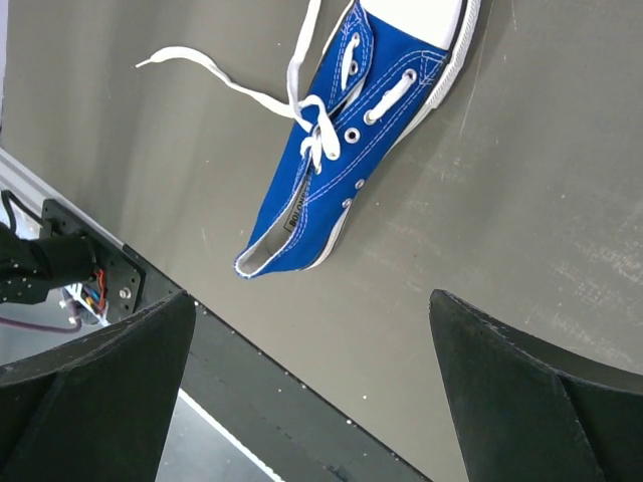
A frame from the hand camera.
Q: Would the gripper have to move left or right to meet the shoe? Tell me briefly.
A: From what I can see, right.
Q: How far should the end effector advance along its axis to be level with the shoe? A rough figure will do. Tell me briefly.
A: Looks like 0.16 m.
